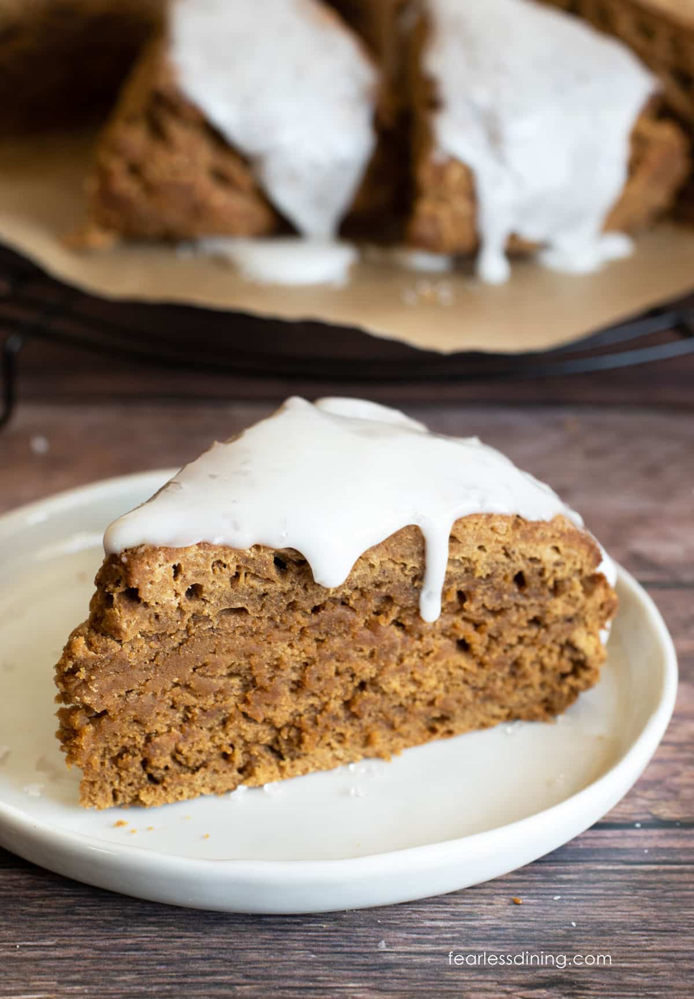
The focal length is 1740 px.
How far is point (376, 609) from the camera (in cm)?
32.9
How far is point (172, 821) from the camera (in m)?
0.316
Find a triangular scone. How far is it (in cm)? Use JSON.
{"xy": [339, 639], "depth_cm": 32.9}
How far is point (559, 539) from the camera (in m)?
0.335
